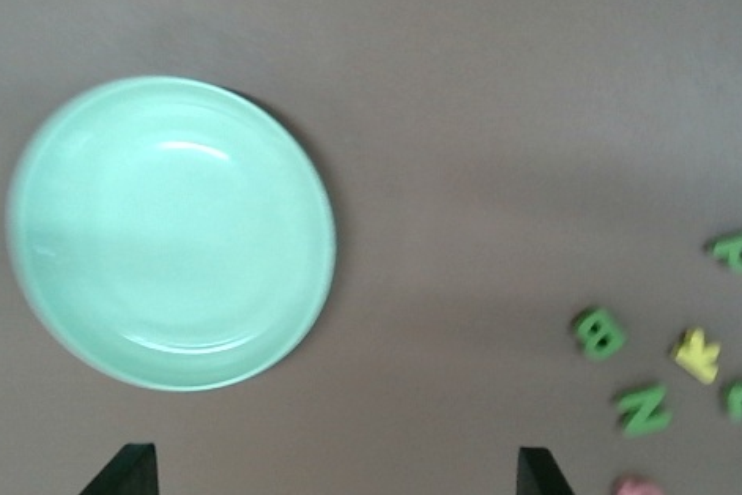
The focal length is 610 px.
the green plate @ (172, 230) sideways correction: left 4.8 in
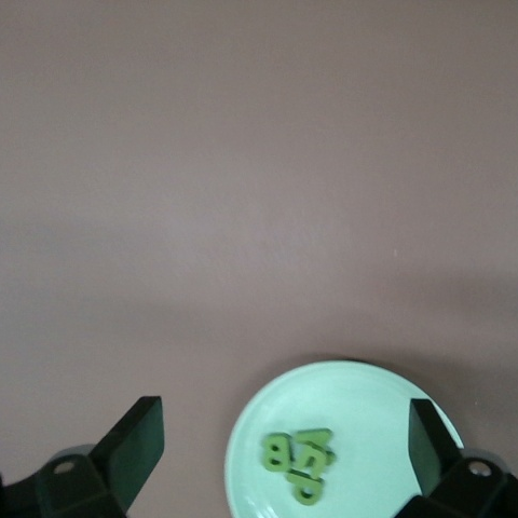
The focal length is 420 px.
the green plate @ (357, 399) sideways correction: right 1.9 in
